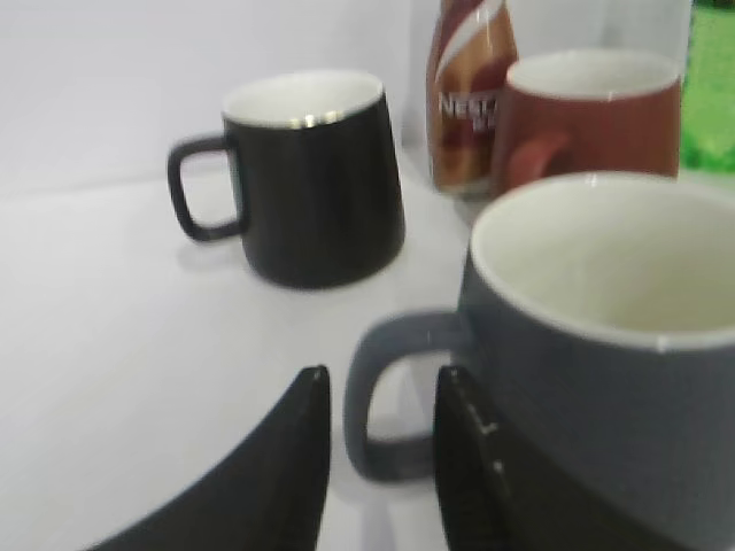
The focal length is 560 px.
From where the camera stands, is the black cup @ (597, 380) or the spot at pixel (14, 331) closer?
black cup @ (597, 380)

From where the camera stands, is the spot at pixel (283, 91) or the spot at pixel (218, 53) closer?
spot at pixel (283, 91)

From where the camera stands, is the spot at pixel (269, 494) or the spot at pixel (255, 102) closer?
spot at pixel (269, 494)

